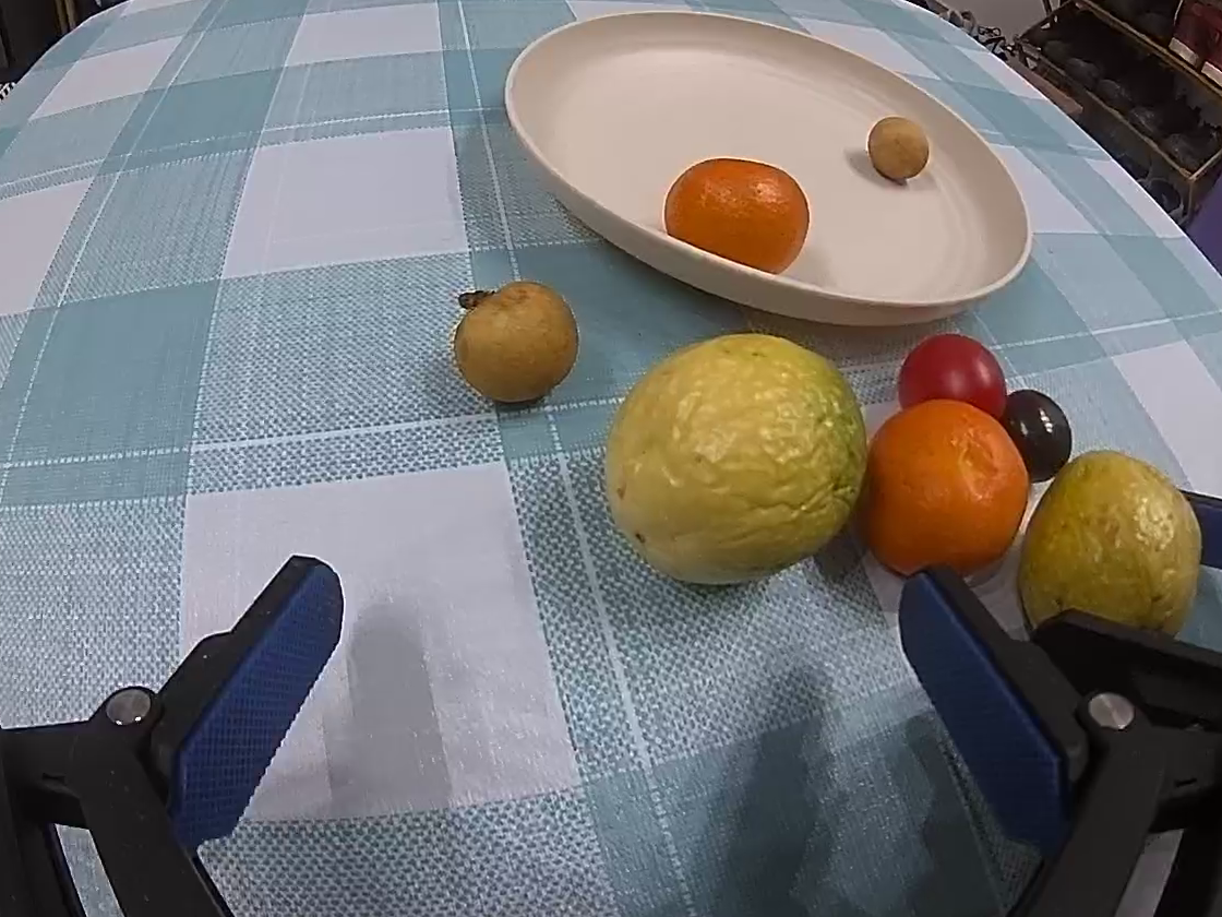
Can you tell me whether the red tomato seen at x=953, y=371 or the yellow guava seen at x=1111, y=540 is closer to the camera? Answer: The yellow guava is nearer.
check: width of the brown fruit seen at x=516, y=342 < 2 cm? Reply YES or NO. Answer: NO
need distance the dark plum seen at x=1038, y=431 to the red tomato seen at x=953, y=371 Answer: Best guess: 4 cm.
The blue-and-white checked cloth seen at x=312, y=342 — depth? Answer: About 20 cm.
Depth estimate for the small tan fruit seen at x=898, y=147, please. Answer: Somewhere near 30 cm.
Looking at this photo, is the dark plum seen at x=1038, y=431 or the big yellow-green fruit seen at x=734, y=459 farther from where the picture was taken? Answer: The farther one is the dark plum.
